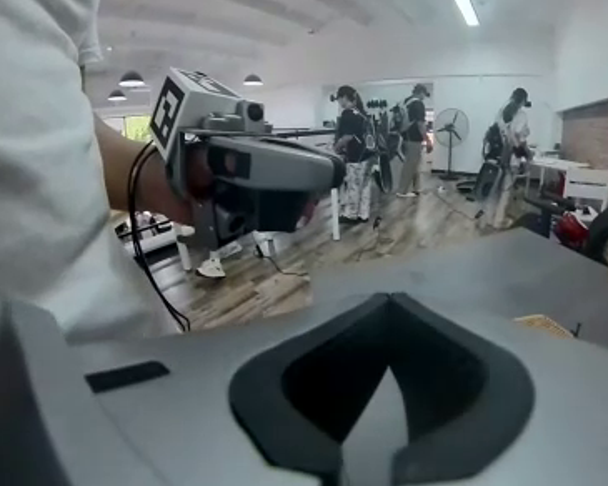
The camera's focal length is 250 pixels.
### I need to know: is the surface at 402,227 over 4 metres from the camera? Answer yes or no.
no

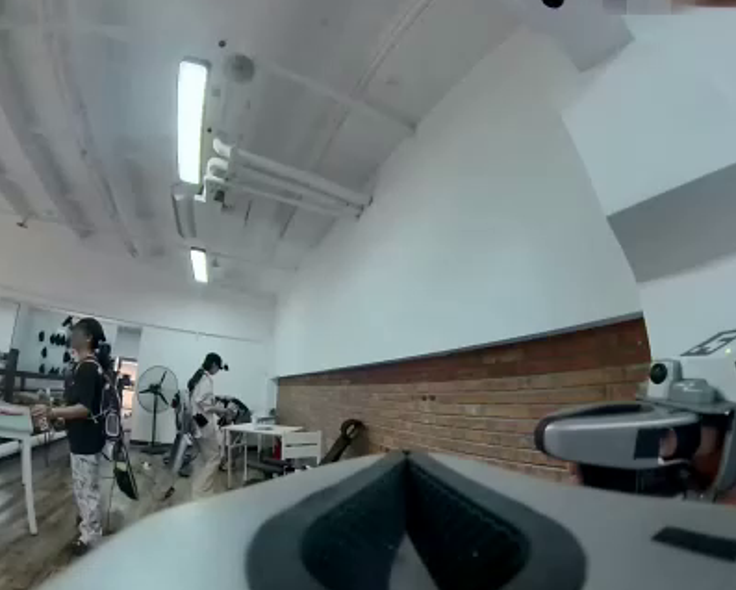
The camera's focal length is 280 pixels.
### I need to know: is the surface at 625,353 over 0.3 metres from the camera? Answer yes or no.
yes

